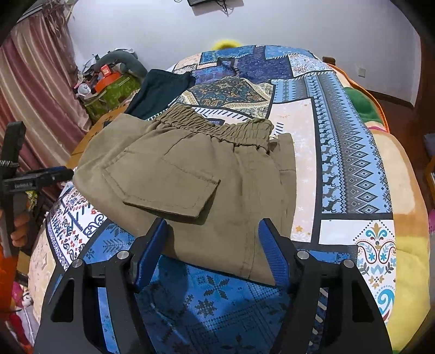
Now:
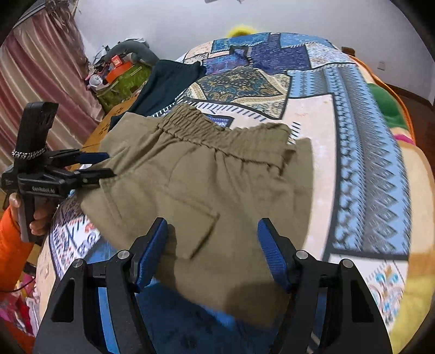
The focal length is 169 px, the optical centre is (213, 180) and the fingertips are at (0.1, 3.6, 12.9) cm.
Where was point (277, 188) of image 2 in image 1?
[265, 162]
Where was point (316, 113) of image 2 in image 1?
[297, 114]
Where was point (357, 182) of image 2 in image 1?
[335, 163]
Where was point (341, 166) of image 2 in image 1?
[321, 153]
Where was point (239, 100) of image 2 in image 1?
[228, 105]
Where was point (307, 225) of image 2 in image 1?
[295, 199]
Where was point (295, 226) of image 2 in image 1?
[286, 199]
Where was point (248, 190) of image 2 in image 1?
[240, 165]
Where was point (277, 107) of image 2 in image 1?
[262, 111]
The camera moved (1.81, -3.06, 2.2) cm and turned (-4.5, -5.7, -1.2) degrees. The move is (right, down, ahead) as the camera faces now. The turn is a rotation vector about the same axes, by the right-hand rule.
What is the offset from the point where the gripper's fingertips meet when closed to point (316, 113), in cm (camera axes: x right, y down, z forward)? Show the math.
Match in image 1: (297, 114)
Lens distortion: too large to triangulate
Estimated depth ≈ 21.8 cm
Right of the camera ≈ 16.7 cm
Down from the camera ≈ -10.9 cm
From the fingertips = (right, down, depth) − fingertips = (16.7, -10.9, 21.8) − (0.1, 3.6, 12.9) = (16.6, -14.5, 8.9) cm
Between the fingers? no
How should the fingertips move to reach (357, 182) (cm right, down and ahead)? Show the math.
Match in image 1: (335, 163)
Lens distortion: too large to triangulate
Estimated depth ≈ 11.9 cm
Right of the camera ≈ 14.1 cm
Down from the camera ≈ 0.2 cm
From the fingertips = (right, down, depth) − fingertips = (14.1, 0.2, 11.9) − (0.1, 3.6, 12.9) = (14.0, -3.4, -1.0) cm
Between the fingers? no
